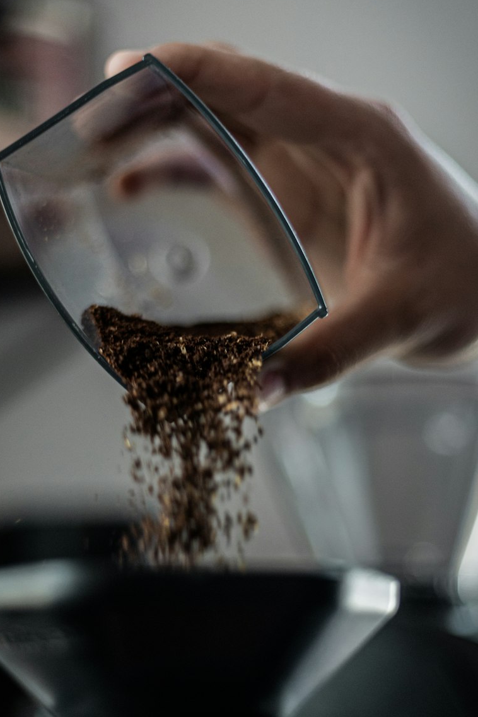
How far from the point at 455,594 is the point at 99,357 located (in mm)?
325

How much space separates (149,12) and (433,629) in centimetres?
103

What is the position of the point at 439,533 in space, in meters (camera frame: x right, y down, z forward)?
(0.16, 0.14, 0.83)

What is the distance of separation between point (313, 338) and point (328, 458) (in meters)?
0.40

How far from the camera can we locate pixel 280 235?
17.0 inches

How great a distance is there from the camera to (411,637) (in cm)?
48

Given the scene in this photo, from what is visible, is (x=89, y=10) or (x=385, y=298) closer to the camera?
(x=385, y=298)

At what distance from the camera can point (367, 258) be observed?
489 mm

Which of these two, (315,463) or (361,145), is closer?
(361,145)

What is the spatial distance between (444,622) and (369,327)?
16 centimetres

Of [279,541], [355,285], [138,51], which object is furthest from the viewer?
[279,541]

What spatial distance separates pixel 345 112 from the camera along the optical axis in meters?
0.44

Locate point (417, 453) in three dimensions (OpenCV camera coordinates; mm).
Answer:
(144, 77, 822)

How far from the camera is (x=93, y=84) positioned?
1.27 m

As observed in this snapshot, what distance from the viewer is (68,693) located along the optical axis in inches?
13.8

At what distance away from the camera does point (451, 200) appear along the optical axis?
483mm

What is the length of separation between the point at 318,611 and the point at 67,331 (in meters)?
0.96

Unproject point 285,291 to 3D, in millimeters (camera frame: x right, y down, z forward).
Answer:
(22, -32, 483)

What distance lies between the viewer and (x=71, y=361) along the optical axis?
1287 millimetres

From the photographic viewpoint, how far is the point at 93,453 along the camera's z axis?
4.11 ft

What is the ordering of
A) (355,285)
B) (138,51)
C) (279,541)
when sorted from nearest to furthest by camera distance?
(138,51)
(355,285)
(279,541)

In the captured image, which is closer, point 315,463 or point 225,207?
point 225,207

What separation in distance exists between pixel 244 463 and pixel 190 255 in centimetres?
14
